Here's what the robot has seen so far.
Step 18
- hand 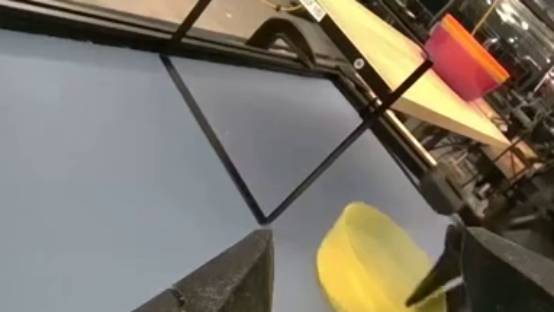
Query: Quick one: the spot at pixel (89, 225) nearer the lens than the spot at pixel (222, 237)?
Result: yes
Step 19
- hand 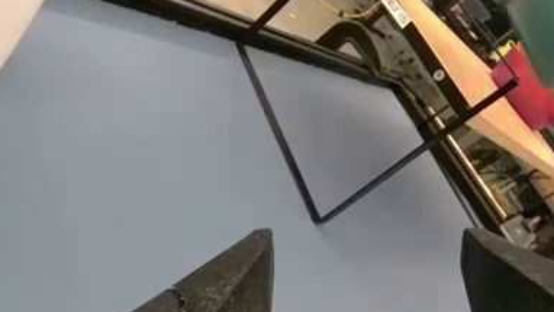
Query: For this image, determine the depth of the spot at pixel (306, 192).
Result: ~0.417m
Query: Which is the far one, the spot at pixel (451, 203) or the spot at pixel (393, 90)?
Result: the spot at pixel (393, 90)
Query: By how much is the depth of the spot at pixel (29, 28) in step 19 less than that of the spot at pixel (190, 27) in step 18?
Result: 0.180m
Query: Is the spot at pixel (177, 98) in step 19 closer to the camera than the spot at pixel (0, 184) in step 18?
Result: no
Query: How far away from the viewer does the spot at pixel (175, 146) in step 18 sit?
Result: ~0.405m
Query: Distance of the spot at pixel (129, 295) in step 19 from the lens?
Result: ~0.239m
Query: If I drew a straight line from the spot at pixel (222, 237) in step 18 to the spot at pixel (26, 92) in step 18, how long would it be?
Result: ~0.167m
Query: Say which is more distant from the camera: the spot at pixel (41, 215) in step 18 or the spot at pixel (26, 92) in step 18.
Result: the spot at pixel (26, 92) in step 18
